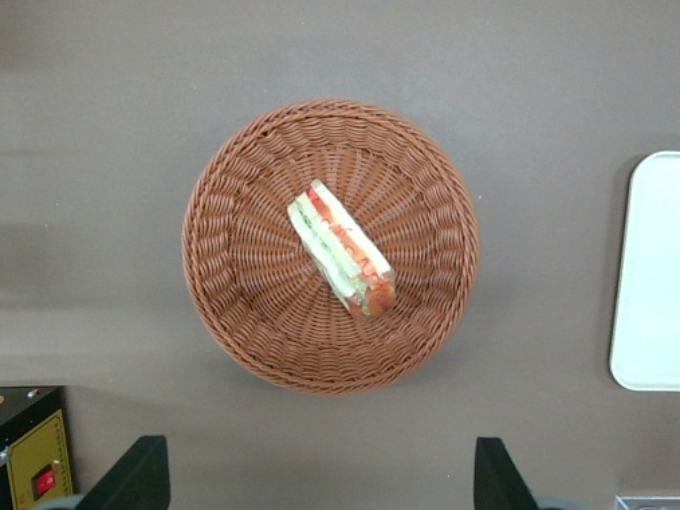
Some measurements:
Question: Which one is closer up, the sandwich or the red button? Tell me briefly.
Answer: It looks like the sandwich is nearer.

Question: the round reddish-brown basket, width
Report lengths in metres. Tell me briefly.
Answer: About 0.289 m across.

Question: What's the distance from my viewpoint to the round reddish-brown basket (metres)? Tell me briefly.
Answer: It's 0.556 m away.

